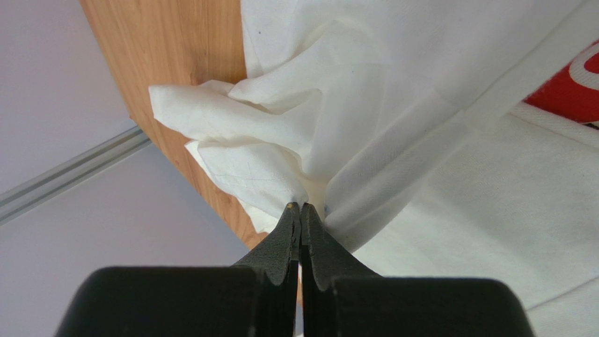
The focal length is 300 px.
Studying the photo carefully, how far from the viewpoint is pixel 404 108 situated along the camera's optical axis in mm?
121

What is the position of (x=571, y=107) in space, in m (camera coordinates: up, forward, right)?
(0.018, 0.085, 0.076)

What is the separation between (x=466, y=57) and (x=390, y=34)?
0.028m

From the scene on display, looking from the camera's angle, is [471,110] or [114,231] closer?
[471,110]

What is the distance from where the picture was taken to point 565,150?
0.092 meters

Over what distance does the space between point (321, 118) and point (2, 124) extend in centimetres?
48.1

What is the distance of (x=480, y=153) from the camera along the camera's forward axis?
0.112 metres

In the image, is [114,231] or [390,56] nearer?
[390,56]

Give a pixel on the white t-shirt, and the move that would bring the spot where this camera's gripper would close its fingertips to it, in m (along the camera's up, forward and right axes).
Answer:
(394,140), offset (0.031, -0.026, 0.037)

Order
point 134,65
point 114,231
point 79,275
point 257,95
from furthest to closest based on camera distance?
point 114,231
point 79,275
point 134,65
point 257,95

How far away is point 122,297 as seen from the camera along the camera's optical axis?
0.101 feet

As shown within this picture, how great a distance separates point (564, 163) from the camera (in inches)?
3.70

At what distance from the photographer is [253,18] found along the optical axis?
0.496 feet

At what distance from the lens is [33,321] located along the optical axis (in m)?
0.429

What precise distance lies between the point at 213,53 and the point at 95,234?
17.67 inches

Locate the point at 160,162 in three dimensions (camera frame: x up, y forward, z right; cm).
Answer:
(1.7, 58.7, -27.8)

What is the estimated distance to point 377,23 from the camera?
11.0cm

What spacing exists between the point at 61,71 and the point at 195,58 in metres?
0.307
